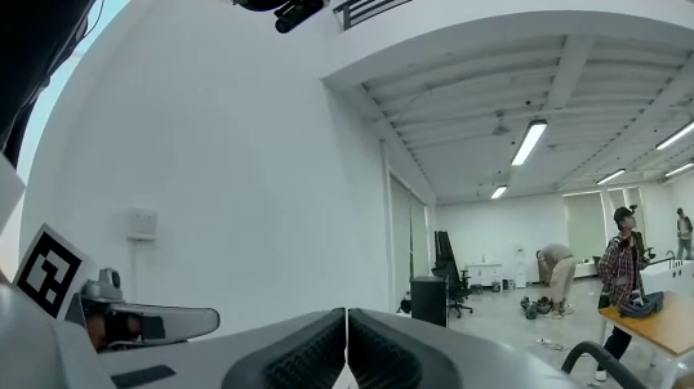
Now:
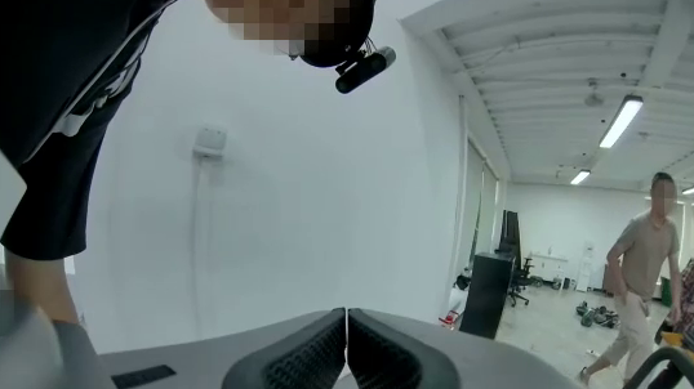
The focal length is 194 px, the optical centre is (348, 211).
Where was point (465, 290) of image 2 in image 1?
[409, 313]
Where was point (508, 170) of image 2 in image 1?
[433, 195]
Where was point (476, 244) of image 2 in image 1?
[413, 265]
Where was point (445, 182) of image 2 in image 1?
[372, 221]
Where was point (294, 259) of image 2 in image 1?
[233, 323]
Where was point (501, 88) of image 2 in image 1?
[417, 128]
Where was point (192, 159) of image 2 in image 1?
[127, 243]
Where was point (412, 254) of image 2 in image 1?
[348, 294]
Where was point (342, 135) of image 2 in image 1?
[267, 200]
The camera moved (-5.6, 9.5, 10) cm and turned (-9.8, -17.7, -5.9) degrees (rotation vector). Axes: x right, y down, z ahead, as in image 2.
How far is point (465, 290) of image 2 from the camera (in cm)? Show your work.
Match in image 1: (409, 313)
Lens distortion: too large to triangulate
Depth by eye ≈ 251.3 cm
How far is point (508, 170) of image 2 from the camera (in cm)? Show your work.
Match in image 1: (433, 195)
Lens distortion: too large to triangulate
Depth by eye ≈ 412.7 cm
